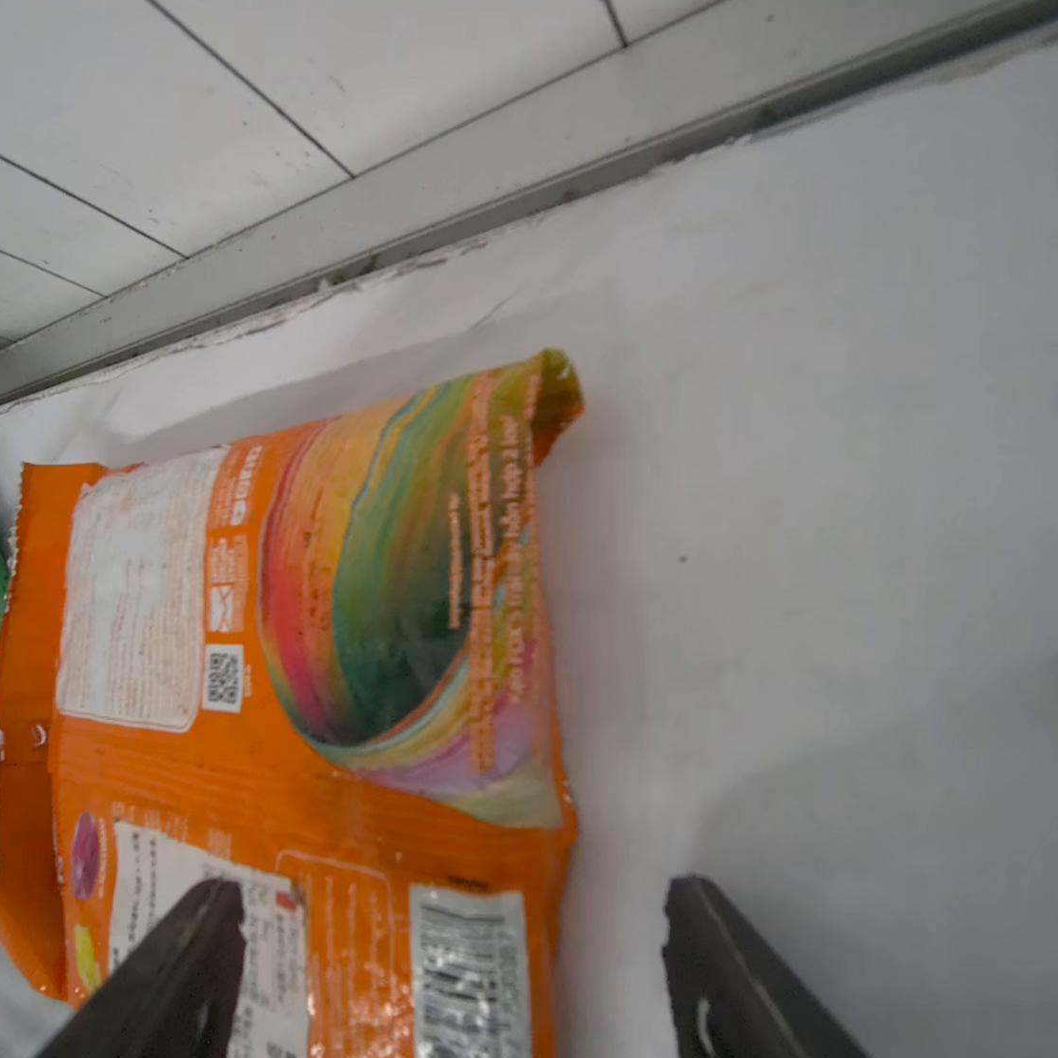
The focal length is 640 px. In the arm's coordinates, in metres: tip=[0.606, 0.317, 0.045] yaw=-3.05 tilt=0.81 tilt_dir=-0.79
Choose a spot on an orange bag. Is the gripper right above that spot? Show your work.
Orange bag: pixel (297, 690)
Where the gripper would land: (456, 914)
Error right in the picture ≈ -0.031 m
Error up in the picture ≈ 0.029 m
Picture right, in the arm's axes = (cos(yaw), sin(yaw)) = (cos(-3.05), sin(-3.05)) = (-0.996, -0.091)
Picture up, in the arm's axes = (-sin(yaw), cos(yaw)) = (0.091, -0.996)
Move = error right * picture right + error up * picture up = -0.031 * (-0.996, -0.091) + 0.029 * (0.091, -0.996) = (0.034, -0.026) m
Target = tip + move = (0.606, 0.317) + (0.034, -0.026) = (0.640, 0.291) m
Length of the move = sqrt(0.034^2 + (-0.026)^2) = 0.043 m
Lined up (within 0.02 m)? 0.043 >= 0.02, so no
